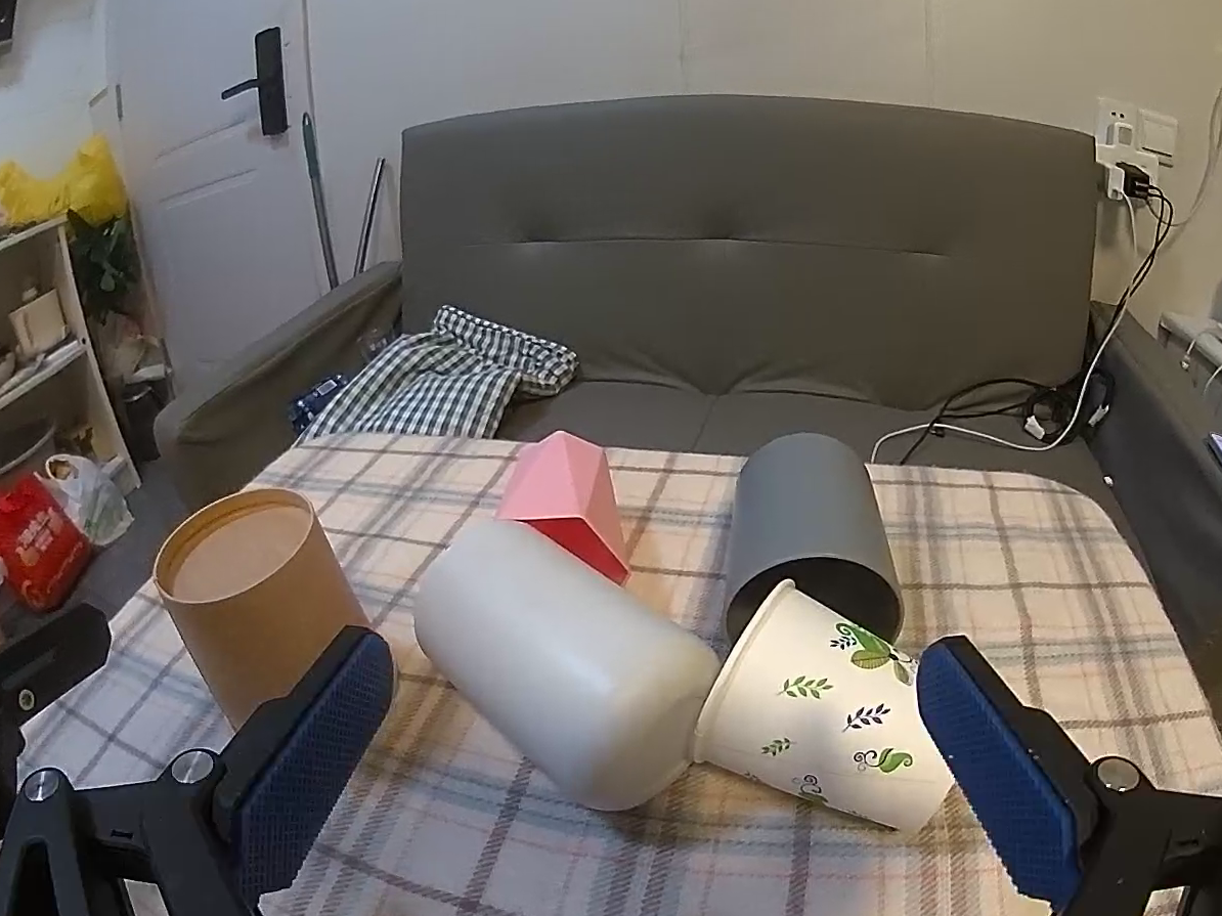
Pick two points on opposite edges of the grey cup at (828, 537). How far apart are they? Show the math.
Physical size ≈ 6.3 cm
Opposite edges: (729, 539), (885, 536)
Size in the image = √((885 − 729)² + (539 − 536)²) = 156 px
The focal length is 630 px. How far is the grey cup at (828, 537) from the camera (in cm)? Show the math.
Depth = focal length × physical size / size in the image = 630 × 6.3 / 156 = 25.4 cm
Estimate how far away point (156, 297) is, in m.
1.447
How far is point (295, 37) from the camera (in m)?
0.972
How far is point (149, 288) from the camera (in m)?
1.435
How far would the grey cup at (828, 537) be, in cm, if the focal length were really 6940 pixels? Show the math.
Depth = focal length × physical size / size in the image = 6940 × 6.3 / 156 = 280.3 cm
